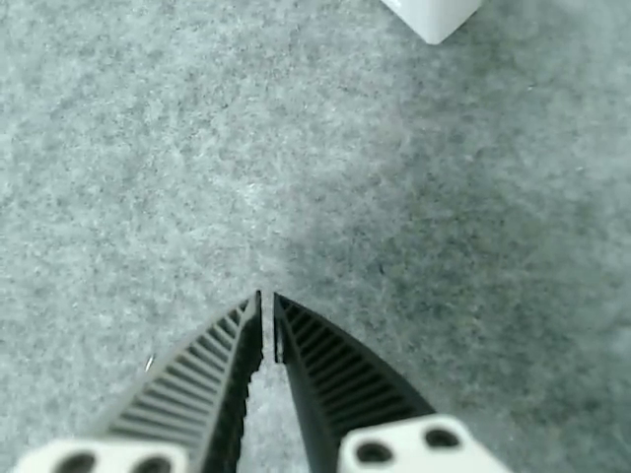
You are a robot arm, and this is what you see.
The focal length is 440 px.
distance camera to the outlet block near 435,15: 0.128 m
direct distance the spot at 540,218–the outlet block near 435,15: 0.067 m
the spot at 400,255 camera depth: 0.140 m
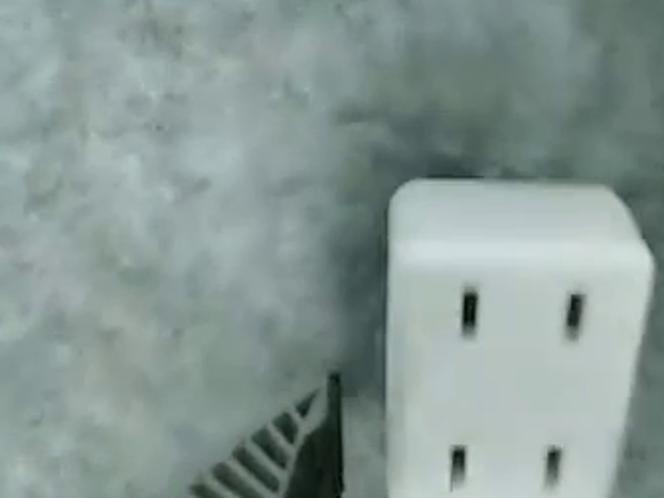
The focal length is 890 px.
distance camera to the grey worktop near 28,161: 0.117 m
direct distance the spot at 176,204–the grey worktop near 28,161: 0.019 m
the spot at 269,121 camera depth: 0.114 m
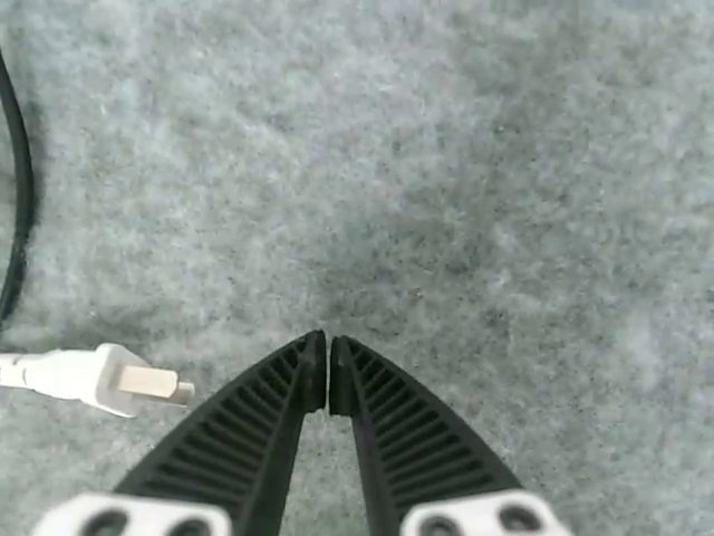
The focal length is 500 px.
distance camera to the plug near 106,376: 0.120 m
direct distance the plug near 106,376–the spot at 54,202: 0.051 m
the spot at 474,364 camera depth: 0.141 m
